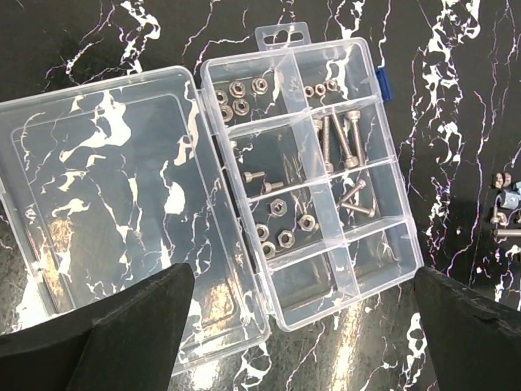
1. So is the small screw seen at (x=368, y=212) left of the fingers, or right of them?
right
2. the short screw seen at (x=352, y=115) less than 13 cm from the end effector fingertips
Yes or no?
no
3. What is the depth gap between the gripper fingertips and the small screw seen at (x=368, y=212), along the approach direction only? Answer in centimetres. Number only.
15.6
